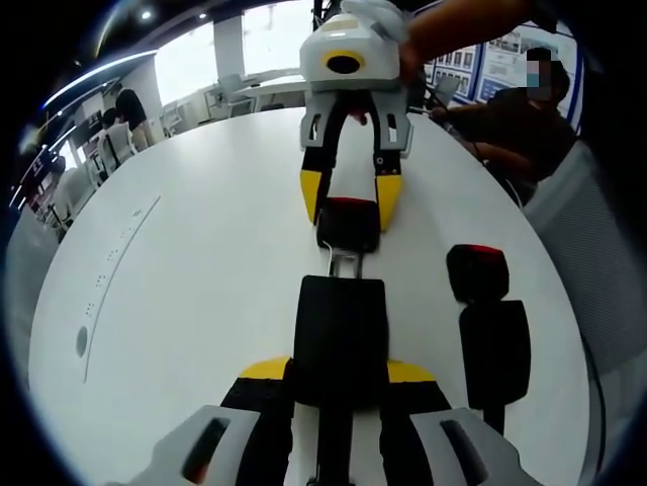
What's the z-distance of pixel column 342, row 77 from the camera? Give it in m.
0.126
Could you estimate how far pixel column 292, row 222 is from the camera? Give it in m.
0.201
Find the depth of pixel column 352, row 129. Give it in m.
0.370
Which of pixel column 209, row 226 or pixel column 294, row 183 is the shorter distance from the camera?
pixel column 209, row 226
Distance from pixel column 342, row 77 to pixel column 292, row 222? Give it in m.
0.142
